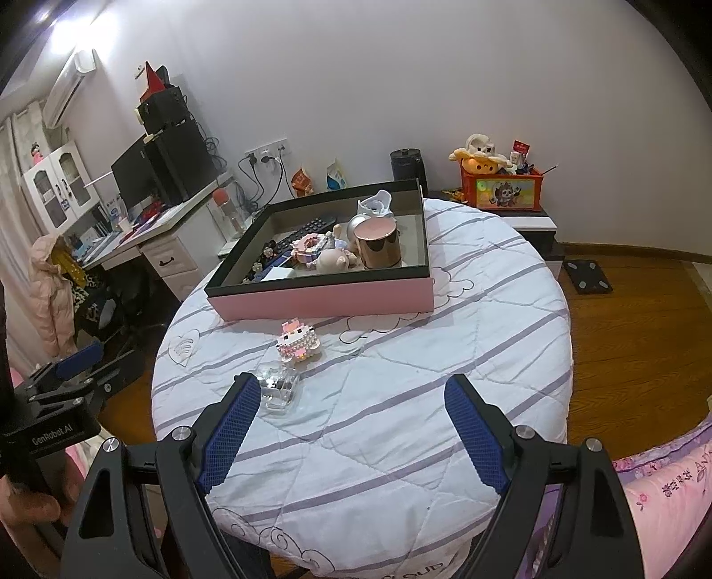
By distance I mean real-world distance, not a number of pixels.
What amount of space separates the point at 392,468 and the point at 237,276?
13.22 inches

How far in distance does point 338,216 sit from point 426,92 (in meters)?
0.891

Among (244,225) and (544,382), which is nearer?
(544,382)

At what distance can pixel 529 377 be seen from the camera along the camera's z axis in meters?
0.195

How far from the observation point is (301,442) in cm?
21.0

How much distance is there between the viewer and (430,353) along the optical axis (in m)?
0.243

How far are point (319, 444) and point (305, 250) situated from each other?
0.257m

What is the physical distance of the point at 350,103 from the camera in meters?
0.947

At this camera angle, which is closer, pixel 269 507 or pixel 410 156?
pixel 269 507

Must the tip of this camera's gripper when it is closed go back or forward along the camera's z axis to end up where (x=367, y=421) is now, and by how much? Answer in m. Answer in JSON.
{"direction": "forward", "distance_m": 0.082}

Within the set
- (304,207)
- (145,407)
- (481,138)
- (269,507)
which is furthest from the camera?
(145,407)

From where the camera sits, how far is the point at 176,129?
2.897ft

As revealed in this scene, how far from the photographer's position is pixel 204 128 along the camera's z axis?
3.526 ft

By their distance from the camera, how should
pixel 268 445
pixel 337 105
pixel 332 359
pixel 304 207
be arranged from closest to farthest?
1. pixel 268 445
2. pixel 332 359
3. pixel 304 207
4. pixel 337 105

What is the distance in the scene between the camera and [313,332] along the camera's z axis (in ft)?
0.905

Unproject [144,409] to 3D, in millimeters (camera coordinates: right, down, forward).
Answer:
(-1208, 602, 1185)

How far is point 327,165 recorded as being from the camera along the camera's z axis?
1178 mm

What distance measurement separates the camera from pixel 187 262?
104.3cm

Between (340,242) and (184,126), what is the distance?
1232mm

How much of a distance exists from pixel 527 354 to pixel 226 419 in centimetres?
24.0

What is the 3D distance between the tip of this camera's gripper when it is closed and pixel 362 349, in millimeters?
139

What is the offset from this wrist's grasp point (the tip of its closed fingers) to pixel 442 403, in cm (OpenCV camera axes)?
(7.3, 4.3, 7.7)

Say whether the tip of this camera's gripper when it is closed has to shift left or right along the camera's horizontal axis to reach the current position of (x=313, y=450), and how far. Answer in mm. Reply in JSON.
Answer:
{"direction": "left", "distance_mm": 32}

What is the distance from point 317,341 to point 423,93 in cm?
113.7

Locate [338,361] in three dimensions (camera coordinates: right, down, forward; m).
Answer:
(-0.012, 0.055, 0.265)

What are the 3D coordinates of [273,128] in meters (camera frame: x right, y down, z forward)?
(-0.369, -0.840, 1.073)
